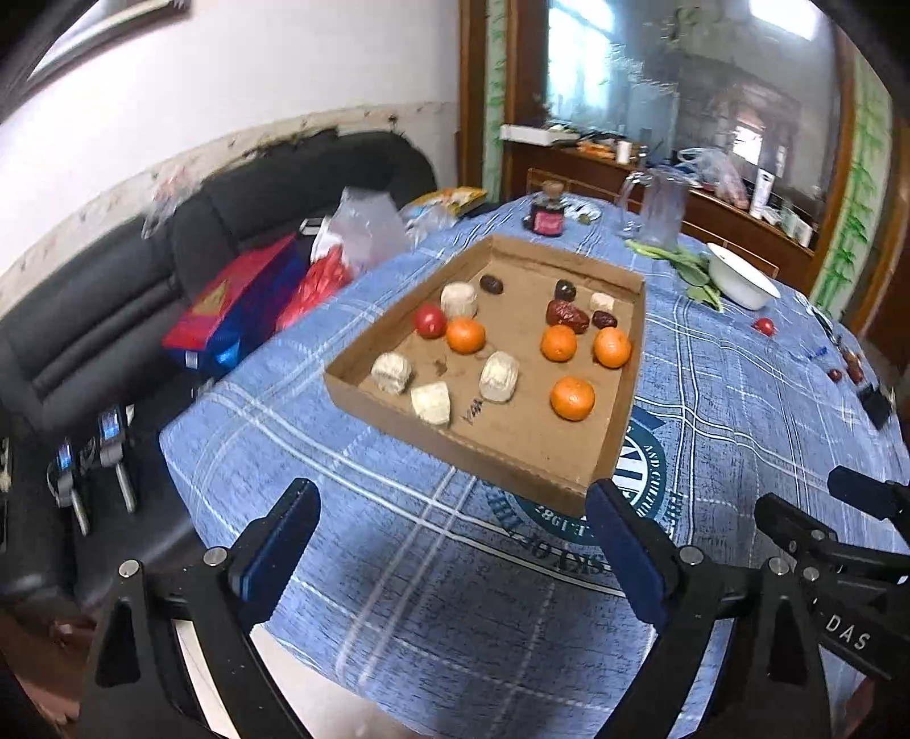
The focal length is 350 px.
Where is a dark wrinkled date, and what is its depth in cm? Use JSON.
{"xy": [561, 311], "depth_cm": 32.0}
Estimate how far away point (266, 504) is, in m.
0.189
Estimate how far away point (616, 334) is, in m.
0.284
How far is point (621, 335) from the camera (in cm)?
28.4
